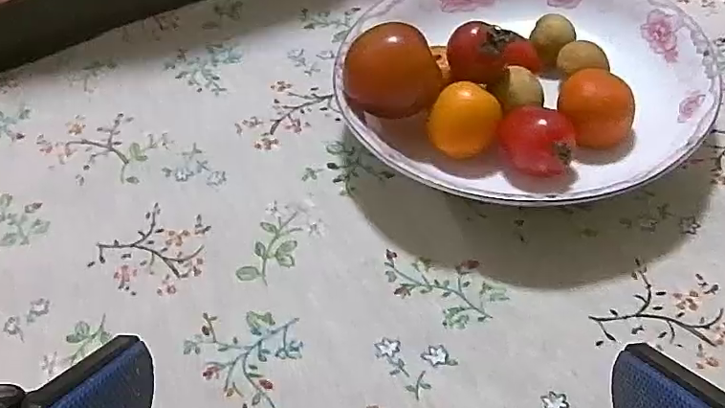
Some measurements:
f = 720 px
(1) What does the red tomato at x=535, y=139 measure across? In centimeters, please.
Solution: 3.3 cm
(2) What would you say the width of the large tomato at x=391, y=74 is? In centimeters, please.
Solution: 4.1 cm
